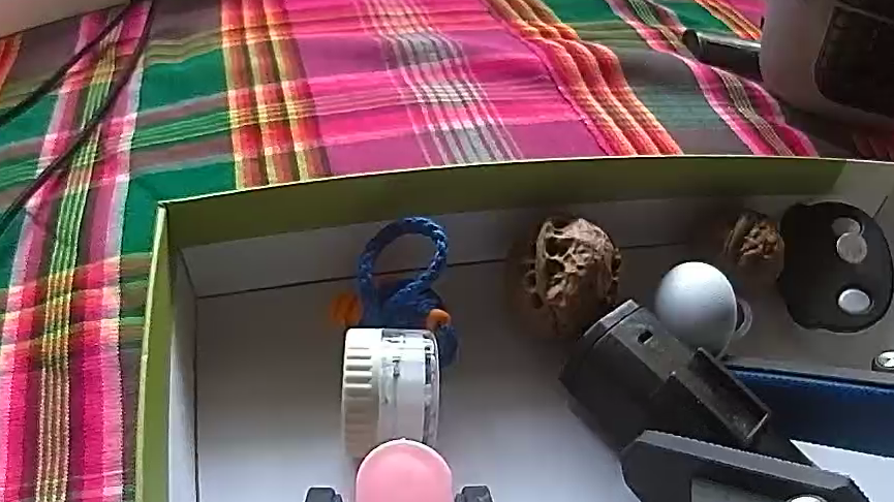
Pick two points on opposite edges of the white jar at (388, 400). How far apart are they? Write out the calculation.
Physical span ≈ 1.9 cm
Edges: (341, 400), (439, 400)
Span in the image = 439 - 341 = 98 px
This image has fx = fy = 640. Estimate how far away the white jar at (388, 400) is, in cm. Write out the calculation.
Distance from the camera = focal length * physical span / span in the image = 640 * 1.9 / 98 = 12.4 cm
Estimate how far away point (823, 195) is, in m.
0.170
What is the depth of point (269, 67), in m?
0.231
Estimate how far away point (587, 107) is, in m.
0.225
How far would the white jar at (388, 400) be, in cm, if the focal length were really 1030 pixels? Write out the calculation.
Distance from the camera = focal length * physical span / span in the image = 1030 * 1.9 / 98 = 20.0 cm
